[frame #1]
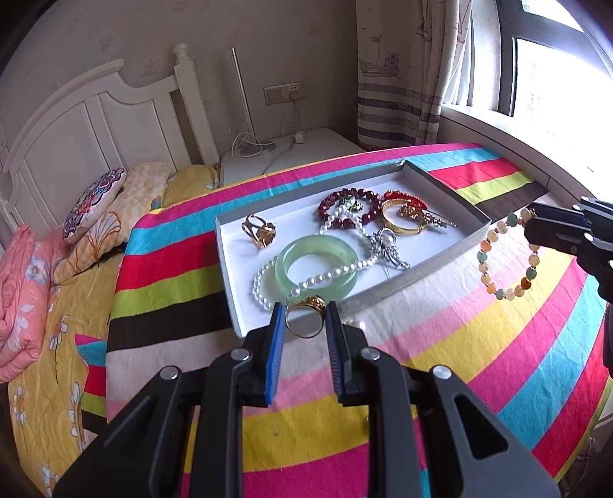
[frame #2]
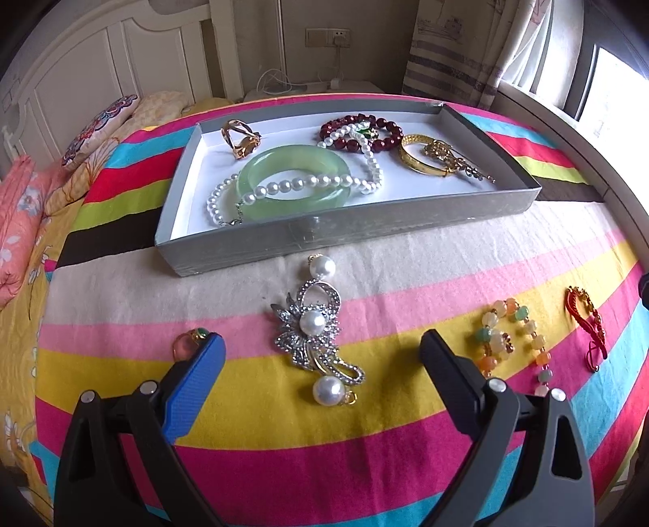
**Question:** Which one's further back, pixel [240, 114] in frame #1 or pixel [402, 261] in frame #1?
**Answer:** Pixel [240, 114] in frame #1.

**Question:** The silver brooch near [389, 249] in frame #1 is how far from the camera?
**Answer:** 0.228 m.

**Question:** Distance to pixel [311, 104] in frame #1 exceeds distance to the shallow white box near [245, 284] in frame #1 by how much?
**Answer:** 0.695 m.

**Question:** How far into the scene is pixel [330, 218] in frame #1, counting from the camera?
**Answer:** 0.266 m.

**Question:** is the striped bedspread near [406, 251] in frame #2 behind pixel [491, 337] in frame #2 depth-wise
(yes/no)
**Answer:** Yes.

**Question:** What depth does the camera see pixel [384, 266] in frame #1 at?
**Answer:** 0.226 m.

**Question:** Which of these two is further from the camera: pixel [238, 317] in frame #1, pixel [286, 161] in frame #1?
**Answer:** Pixel [286, 161] in frame #1.

